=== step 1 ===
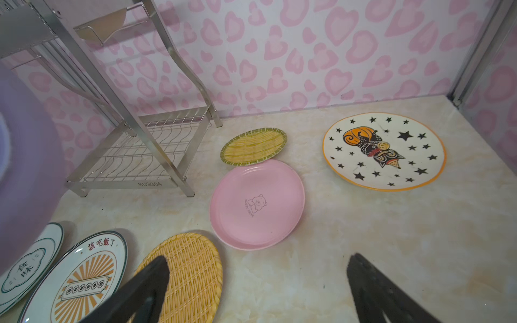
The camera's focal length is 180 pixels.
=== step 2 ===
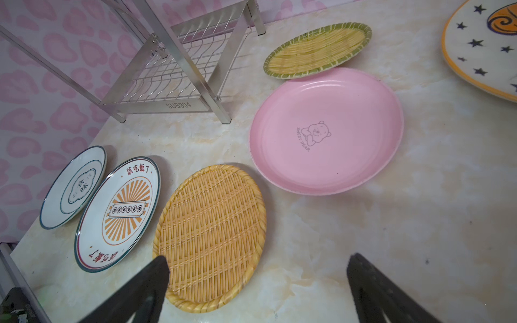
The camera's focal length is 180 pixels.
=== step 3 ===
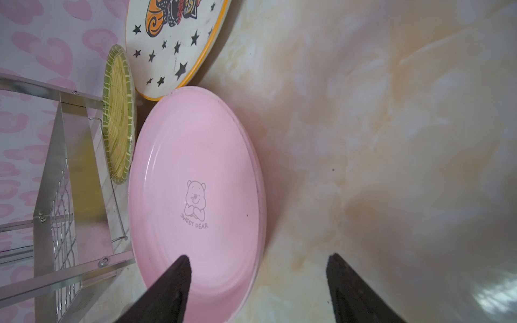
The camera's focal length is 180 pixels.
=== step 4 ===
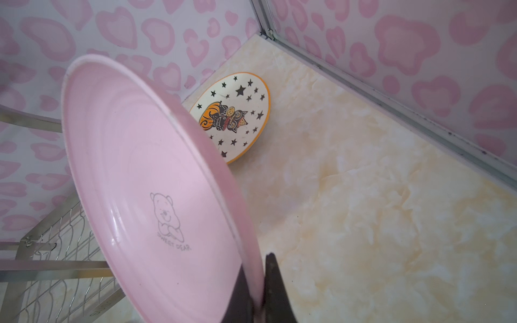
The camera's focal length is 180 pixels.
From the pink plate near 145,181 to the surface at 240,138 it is 22.7 centimeters.
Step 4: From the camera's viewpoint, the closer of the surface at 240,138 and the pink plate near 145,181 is the pink plate near 145,181.
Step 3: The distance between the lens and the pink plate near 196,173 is 17.9 centimeters.
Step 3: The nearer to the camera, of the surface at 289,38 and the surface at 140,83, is the surface at 289,38.
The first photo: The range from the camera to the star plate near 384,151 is 39.1 centimeters.
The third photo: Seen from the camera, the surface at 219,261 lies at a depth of 15.8 centimeters.
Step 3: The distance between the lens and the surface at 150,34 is 24.7 centimeters.
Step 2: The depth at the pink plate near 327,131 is 26.6 centimeters.
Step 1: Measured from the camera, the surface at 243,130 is 57.4 centimeters away.
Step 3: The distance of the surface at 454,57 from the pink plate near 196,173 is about 19.0 centimeters.
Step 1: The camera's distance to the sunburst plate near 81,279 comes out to 37.0 centimeters.
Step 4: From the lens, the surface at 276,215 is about 28.3 centimeters away.
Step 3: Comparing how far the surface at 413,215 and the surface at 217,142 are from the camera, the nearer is the surface at 413,215.
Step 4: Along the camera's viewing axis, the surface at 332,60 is 40.1 centimeters out.
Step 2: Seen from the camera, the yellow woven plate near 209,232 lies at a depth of 25.9 centimeters.
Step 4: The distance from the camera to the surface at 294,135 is 32.3 centimeters.
